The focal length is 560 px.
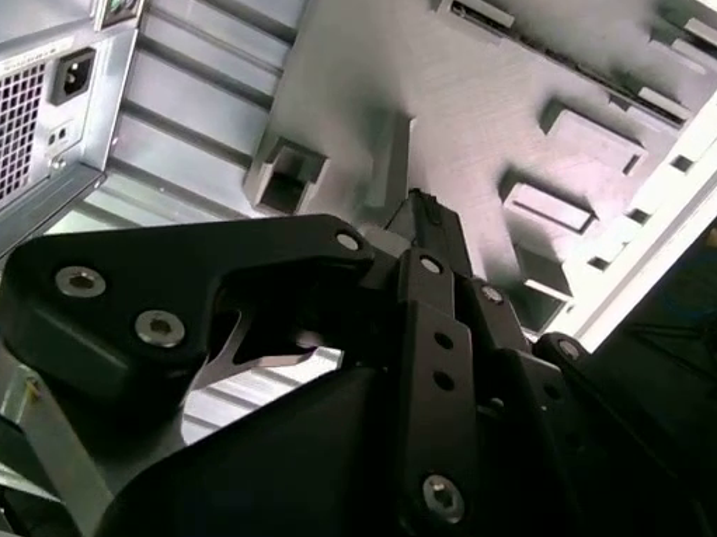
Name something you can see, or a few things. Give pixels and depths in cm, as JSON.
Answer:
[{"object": "tray", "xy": [498, 114], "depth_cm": 30.6}]

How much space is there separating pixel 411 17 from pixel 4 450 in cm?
26.6

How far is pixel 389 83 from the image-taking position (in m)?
0.303

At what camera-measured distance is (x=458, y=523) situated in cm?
6.4

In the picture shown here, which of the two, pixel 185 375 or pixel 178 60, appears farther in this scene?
pixel 178 60

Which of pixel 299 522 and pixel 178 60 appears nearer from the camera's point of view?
pixel 299 522

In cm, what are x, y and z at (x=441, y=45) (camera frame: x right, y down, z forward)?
(4.4, -11.8, 29.0)

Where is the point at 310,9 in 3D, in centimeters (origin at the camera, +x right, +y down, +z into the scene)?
(-2.5, -13.5, 28.8)

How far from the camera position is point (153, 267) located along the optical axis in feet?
0.286

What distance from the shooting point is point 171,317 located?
8.0 cm

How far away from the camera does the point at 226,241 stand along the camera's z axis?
0.101 meters

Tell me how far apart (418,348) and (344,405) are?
0.052ft

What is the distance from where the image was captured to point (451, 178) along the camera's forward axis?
1.076 ft

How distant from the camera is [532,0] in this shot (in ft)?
0.900

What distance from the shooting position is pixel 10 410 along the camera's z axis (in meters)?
0.083

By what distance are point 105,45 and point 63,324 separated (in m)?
0.274

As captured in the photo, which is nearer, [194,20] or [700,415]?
[194,20]

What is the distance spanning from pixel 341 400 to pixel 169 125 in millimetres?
294
